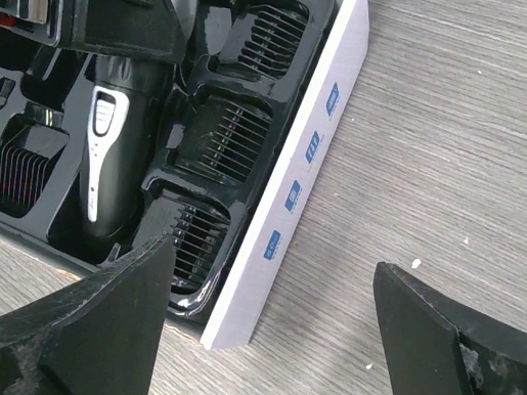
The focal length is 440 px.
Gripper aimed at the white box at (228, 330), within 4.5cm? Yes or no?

no

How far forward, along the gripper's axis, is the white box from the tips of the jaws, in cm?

1.7

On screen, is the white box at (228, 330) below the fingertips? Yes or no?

yes

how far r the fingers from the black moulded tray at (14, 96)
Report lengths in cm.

23.7

